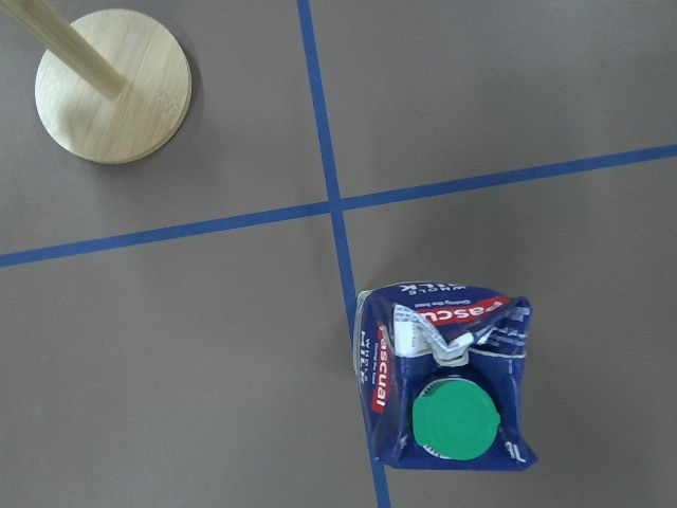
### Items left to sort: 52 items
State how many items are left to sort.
There are 52 items left to sort.

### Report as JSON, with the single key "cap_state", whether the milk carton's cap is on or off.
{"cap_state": "on"}

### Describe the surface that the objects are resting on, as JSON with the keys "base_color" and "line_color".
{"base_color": "grey", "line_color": "blue"}

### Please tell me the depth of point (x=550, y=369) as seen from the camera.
roughly 38.5 cm

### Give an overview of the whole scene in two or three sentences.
A dark blue Pascual whole milk carton with a green cap is seen from above, on a grey surface crossed by blue lines. In the upper left corner is a round, light wooden base with a wooden post rising from it. The rest of the surface is clear.

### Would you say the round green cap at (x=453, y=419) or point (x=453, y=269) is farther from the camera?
point (x=453, y=269)

